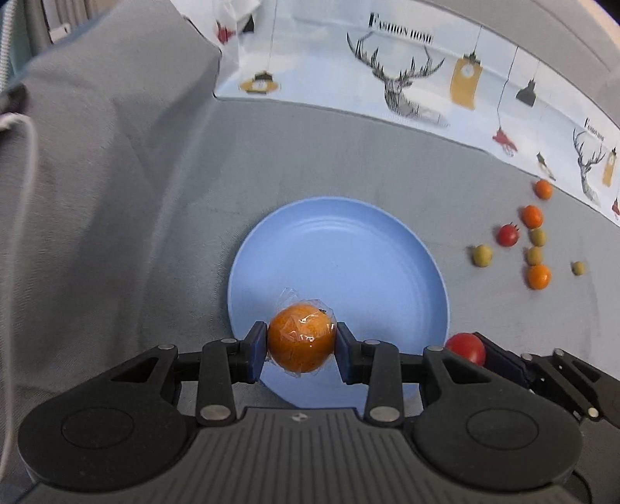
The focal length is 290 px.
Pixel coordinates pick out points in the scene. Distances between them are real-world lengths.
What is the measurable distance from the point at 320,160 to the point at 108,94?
0.800 feet

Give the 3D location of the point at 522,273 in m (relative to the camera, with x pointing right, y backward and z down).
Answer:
(0.302, -0.311, 0.021)

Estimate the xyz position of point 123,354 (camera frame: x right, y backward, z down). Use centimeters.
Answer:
(-14.8, -19.2, 7.9)

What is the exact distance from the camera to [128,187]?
0.619ft

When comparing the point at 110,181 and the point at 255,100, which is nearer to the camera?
the point at 110,181

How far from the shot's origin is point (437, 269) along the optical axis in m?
0.258

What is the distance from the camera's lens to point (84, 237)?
5.49 inches

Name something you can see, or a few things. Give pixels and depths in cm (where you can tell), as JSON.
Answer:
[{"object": "white cable", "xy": [30, 157]}, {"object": "printed deer cloth", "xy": [407, 78], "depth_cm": 43.9}, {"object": "red cherry tomato", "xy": [508, 235], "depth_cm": 31.5}, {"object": "blue plate", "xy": [349, 240], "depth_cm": 27.5}]

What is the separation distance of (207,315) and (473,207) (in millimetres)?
357

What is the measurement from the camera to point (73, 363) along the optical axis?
128 mm

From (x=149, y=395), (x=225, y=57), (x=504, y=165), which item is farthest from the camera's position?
(x=504, y=165)

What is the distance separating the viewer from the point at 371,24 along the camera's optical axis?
0.370 m

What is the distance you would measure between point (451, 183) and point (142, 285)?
0.396 metres

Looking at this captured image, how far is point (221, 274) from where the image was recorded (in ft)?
0.807

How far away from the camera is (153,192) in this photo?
23.9 cm

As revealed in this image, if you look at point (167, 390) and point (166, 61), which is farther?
point (166, 61)

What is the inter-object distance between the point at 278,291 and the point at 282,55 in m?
0.432

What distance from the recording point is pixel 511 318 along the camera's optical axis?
0.277 meters
